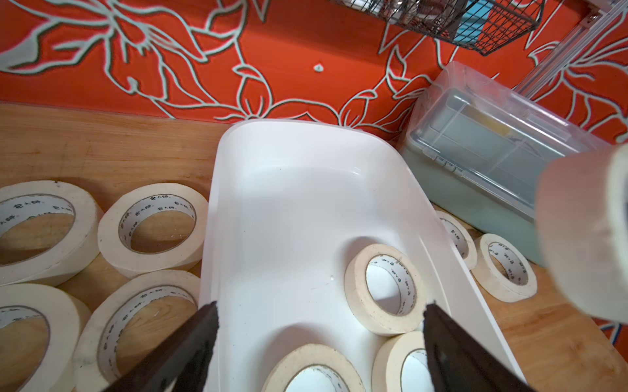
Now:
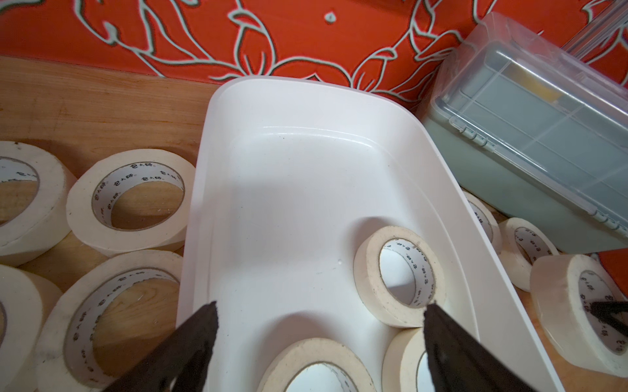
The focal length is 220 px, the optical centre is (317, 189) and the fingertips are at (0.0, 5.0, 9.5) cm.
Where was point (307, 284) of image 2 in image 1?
[303, 298]
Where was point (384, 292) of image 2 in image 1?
[370, 302]
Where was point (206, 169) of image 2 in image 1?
[217, 197]
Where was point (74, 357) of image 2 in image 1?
[104, 363]
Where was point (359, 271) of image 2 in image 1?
[349, 285]
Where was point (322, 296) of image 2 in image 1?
[317, 308]
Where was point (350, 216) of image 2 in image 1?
[341, 236]
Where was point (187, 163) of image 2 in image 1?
[198, 194]
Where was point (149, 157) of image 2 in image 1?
[166, 190]
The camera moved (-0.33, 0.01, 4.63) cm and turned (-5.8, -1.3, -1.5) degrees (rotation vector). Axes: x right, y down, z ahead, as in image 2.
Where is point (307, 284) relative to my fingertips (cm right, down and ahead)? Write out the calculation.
In image 1: (303, 298)
Lens distortion: small, but non-square pixels can throw off triangulation
Estimated depth ≈ 26.9 cm
Right of the camera ≈ -1.2 cm
Down from the camera ≈ 10.9 cm
Offset = (right, down, depth) - fingertips = (-1.2, 10.9, 26.9) - (0.0, 5.0, 9.5) = (-1.2, 5.9, 17.4) cm
Would closing now pinch that exact spot? no
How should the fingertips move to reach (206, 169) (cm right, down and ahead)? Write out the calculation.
In image 1: (217, 197)
Lens distortion: small
Without the rotation = (217, 197) rotated by (5.8, 1.3, 1.5) degrees = (223, 172)
Shift in x = 223 - 206 = 17 px
Pixels from centre = 223 - 317 = -94 px
Depth = (focal length × move right - pixels from centre × move ahead) / shift = (220 × (-0.33) - (-94) × 4.63) / 17 = (-72.6 - (-435.22)) / 17 = 362.62 / 17 = 21.3 cm
Right of the camera = (x - centre x) × depth / focal length = (206 - 317) × 21.3 / 220 = -10.7 cm
Down from the camera = (y - centre y) × depth / focal length = (169 - 189) × 21.3 / 220 = -1.9 cm
Offset = (right, down, depth) - fingertips = (-10.7, -1.9, 21.3) - (0.0, 5.0, 9.5) = (-10.7, -6.9, 11.8) cm
Would closing now pinch that exact spot? no
